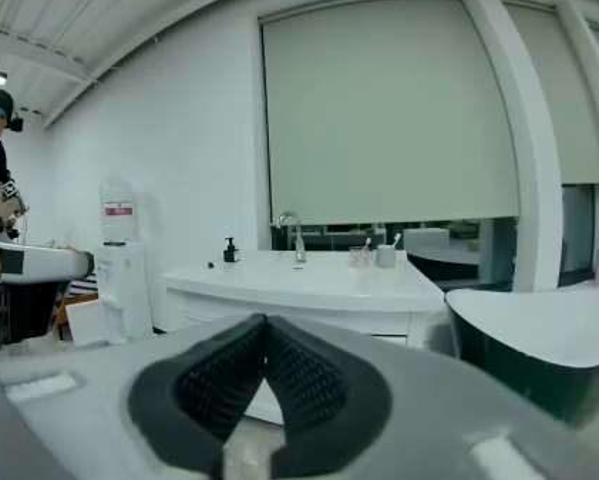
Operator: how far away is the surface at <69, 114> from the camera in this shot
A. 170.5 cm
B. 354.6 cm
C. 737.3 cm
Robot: A
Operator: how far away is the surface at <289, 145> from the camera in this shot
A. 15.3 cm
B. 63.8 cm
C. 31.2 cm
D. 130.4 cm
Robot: D
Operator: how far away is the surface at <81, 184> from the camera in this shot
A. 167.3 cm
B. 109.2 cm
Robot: A
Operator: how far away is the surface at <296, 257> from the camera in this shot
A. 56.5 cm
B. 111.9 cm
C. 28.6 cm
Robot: B
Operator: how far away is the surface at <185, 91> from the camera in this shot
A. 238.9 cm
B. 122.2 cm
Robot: B
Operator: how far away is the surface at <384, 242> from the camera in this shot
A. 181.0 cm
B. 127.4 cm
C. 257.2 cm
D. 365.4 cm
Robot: A
